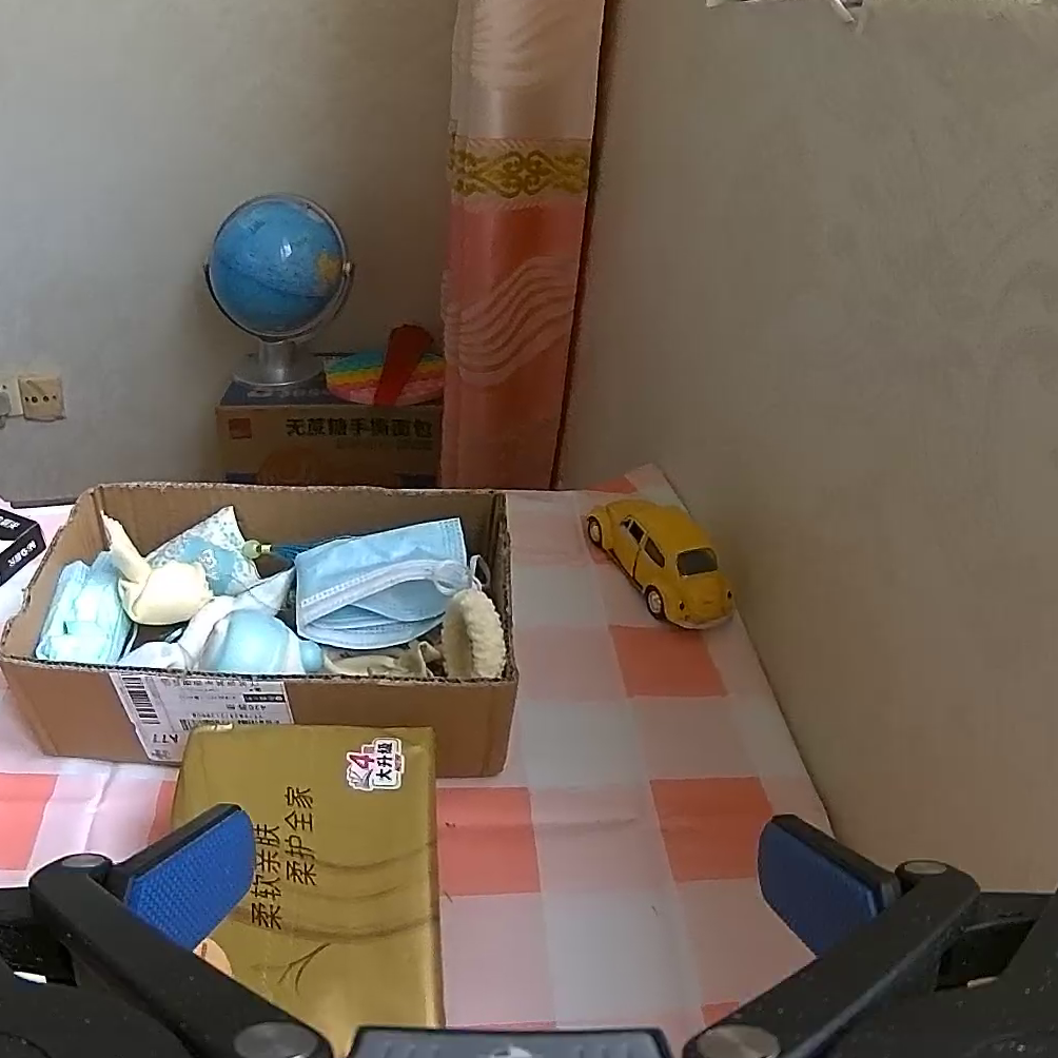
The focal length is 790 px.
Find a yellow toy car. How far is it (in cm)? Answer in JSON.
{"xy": [655, 543], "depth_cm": 44.3}
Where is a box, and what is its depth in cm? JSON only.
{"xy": [82, 709], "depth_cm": 30.6}
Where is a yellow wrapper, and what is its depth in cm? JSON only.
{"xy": [334, 937], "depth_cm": 22.1}
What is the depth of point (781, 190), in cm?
37.2
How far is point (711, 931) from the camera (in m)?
0.295
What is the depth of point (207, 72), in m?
0.900
